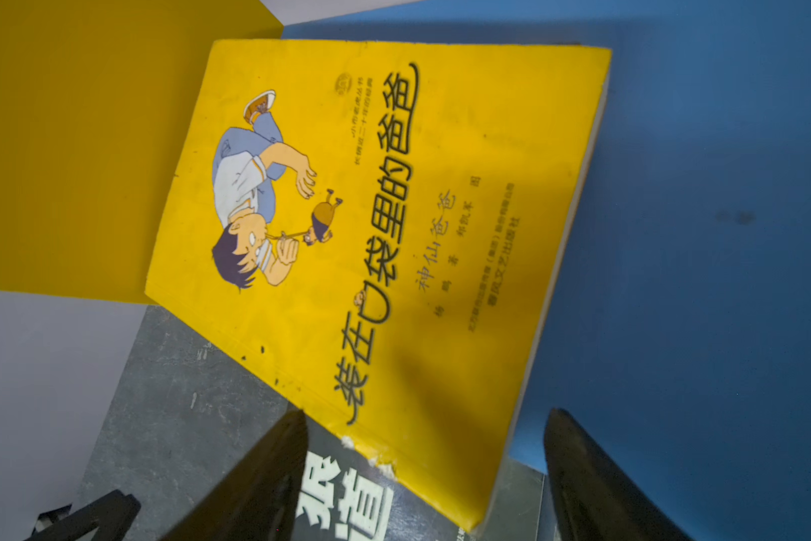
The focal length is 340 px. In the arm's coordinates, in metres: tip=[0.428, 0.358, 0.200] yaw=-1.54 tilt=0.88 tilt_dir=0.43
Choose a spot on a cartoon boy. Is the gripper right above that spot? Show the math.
Cartoon boy: at (254, 157)
Going straight down, the gripper lands at: (439, 424)
Offset right in the image ≈ -0.091 m
Offset up in the image ≈ 0.104 m
Image right, in the arm's axes = (cos(yaw), sin(yaw)) = (cos(-1.54), sin(-1.54)) = (0.031, -1.000)
Image up, in the arm's axes = (-sin(yaw), cos(yaw)) = (1.000, 0.031)
Move = offset right × image right + offset up × image up = -0.091 × (0.031, -1.000) + 0.104 × (1.000, 0.031) = (0.101, 0.094) m
Goal = tip + move = (0.428, 0.358) + (0.101, 0.094) = (0.529, 0.452) m
Length of the move = √(0.101² + 0.094²) = 0.138 m
Lined up (within 0.02 m)? 0.138 ≥ 0.02, so no
